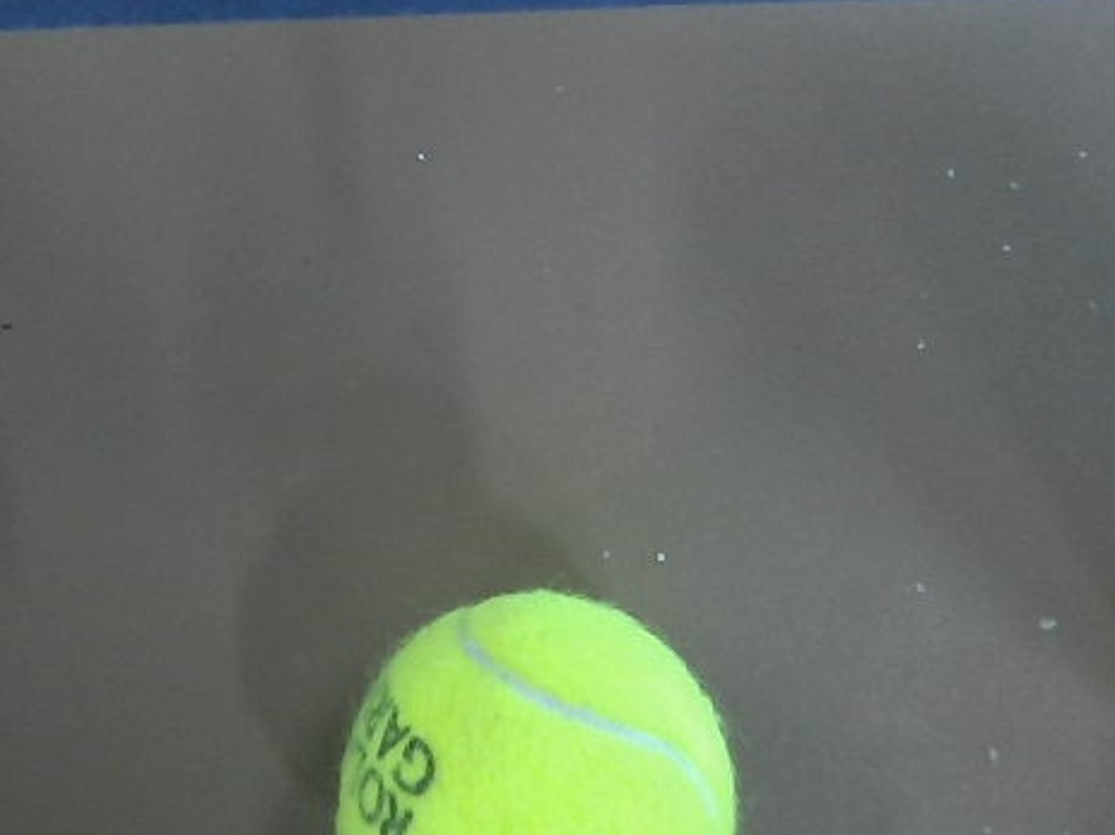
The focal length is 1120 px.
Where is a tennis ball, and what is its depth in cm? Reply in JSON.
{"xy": [533, 737], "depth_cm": 17.1}
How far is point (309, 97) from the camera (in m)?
0.229
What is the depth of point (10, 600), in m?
0.226
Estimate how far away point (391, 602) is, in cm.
22.9
